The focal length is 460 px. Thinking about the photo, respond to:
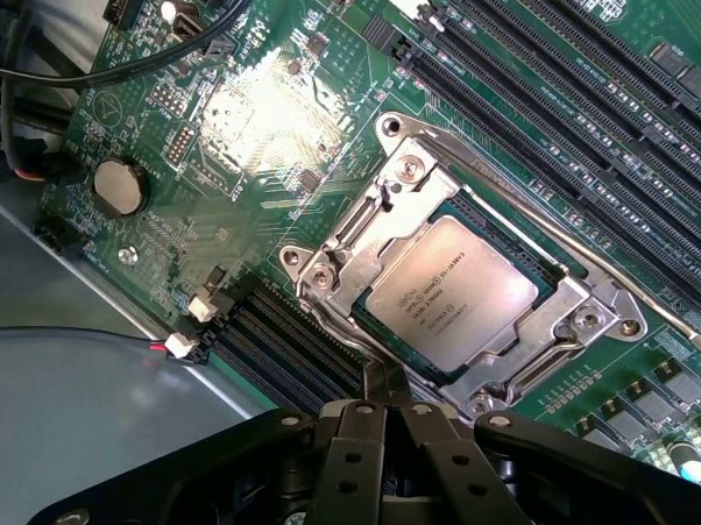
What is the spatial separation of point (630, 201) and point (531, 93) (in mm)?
41

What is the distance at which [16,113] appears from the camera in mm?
176

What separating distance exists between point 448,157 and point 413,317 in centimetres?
5.1

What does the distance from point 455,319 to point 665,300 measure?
6.0 cm

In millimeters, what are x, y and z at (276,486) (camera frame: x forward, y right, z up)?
(101, -16, -50)

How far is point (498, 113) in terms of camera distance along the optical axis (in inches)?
5.04

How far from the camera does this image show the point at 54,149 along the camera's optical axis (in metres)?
0.175

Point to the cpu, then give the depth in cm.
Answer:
[451,292], 14.2 cm

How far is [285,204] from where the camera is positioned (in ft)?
0.511

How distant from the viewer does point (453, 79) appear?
0.128 m

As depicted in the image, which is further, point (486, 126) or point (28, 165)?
point (28, 165)

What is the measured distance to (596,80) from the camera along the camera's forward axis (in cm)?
11.9

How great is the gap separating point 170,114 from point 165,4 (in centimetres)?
3.5

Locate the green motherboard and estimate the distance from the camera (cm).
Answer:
(253, 127), 15.0 cm

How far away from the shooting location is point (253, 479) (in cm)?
9.5

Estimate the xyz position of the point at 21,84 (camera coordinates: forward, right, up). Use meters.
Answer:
(0.182, -0.134, 0.072)

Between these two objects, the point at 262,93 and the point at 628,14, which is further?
the point at 262,93

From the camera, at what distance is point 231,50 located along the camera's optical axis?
5.62 inches

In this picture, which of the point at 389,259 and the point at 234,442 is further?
the point at 389,259
